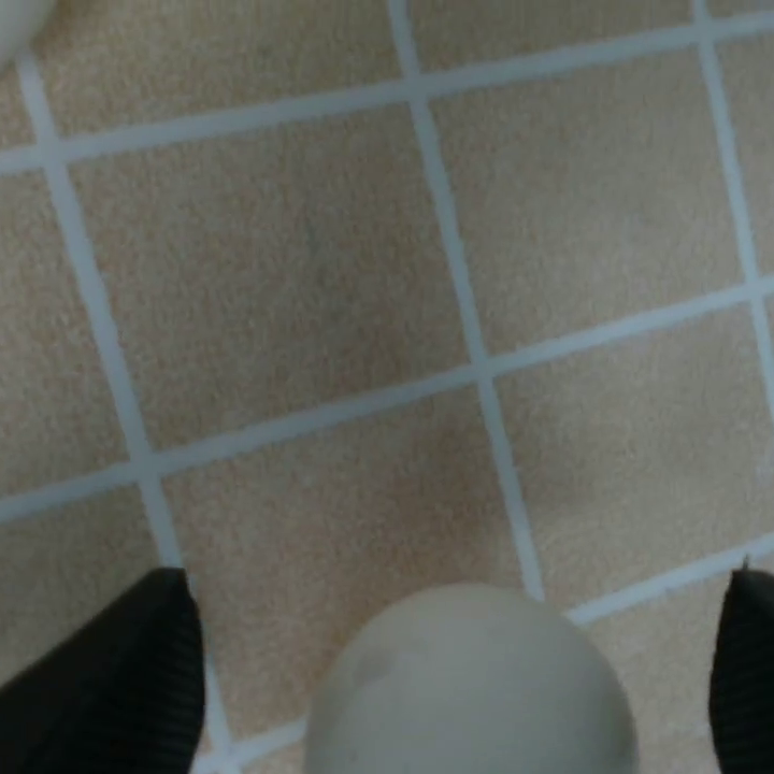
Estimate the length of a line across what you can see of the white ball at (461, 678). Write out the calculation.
True size ≈ 3.5 cm
Opposite edges: (325, 678), (616, 678)
Apparent size = 616 - 325 = 291 px
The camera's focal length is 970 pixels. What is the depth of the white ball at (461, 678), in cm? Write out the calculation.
Depth = focal length * true size / apparent size = 970 * 3.5 / 291 = 11.7 cm
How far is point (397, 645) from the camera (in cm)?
11.0
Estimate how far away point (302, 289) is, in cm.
13.1
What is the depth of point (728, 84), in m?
0.154
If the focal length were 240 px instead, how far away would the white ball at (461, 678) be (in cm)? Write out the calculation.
Depth = focal length * true size / apparent size = 240 * 3.5 / 291 = 2.9 cm
